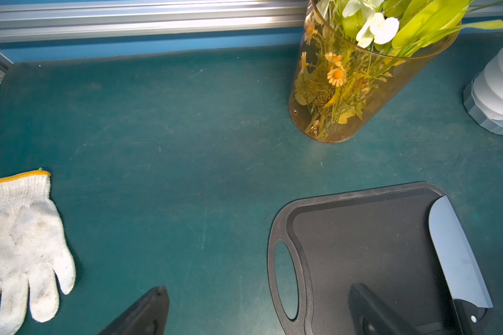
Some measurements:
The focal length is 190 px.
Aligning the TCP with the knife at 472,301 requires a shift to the right.
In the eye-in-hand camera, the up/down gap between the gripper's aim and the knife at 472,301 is 17.5 cm down.
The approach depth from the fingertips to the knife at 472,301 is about 9.7 cm.
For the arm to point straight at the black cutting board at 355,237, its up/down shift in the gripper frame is 11.6 cm down.
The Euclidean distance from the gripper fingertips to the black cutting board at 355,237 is 23.9 cm.
